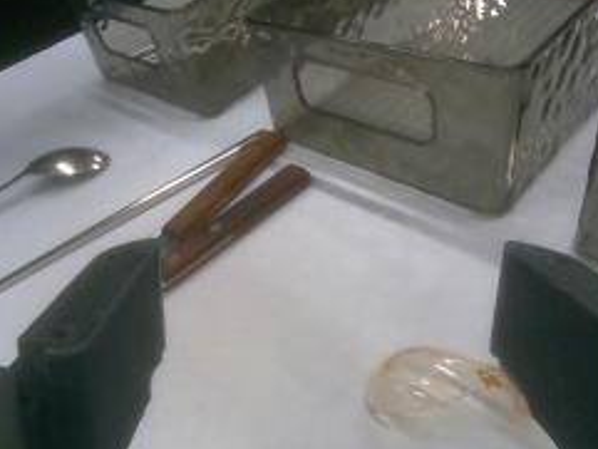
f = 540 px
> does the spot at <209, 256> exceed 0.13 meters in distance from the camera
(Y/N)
Y.
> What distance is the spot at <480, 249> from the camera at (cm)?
24.4 centimeters.
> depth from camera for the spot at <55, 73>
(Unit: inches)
18.7 inches.
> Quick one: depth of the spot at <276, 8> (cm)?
30.2 centimeters.
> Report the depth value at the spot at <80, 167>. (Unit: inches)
13.5 inches.
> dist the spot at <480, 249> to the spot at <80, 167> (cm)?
24.7 centimeters.
